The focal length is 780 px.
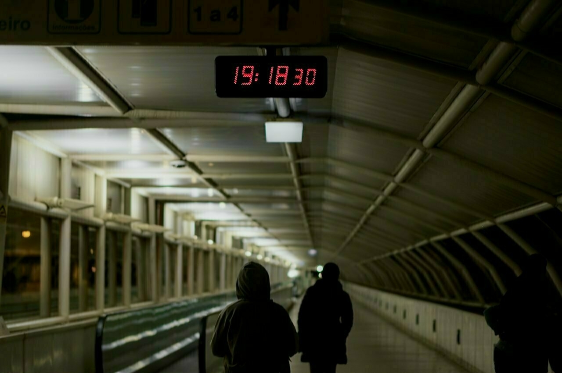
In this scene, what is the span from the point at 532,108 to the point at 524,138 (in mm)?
1333

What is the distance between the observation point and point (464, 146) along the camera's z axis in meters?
10.4

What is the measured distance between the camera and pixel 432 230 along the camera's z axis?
1877cm

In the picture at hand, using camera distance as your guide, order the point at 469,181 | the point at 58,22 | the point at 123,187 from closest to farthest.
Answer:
the point at 58,22 → the point at 469,181 → the point at 123,187

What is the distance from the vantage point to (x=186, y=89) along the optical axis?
10.2m

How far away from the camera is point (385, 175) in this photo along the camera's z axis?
14680 mm

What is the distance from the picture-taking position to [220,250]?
35.4 m

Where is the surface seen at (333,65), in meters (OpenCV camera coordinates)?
(0.59, -1.37, 8.86)

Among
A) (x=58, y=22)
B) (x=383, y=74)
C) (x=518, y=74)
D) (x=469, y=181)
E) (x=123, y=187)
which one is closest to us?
(x=58, y=22)

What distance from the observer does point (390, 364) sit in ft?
42.2

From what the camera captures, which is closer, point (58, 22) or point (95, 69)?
point (58, 22)

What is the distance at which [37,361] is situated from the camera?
26.0 feet

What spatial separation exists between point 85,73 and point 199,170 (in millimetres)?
8477

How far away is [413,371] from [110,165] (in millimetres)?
8435

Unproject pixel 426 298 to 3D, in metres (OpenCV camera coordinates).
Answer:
(4.87, 3.75, 26.11)

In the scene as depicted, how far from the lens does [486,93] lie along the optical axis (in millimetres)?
8039

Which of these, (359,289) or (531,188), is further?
(359,289)

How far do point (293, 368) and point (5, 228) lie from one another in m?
4.99

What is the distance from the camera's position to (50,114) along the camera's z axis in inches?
469

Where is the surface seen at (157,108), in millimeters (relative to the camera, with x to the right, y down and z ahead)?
(-1785, -1128, 11297)

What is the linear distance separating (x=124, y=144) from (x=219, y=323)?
9.91 meters

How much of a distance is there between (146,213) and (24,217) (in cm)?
925
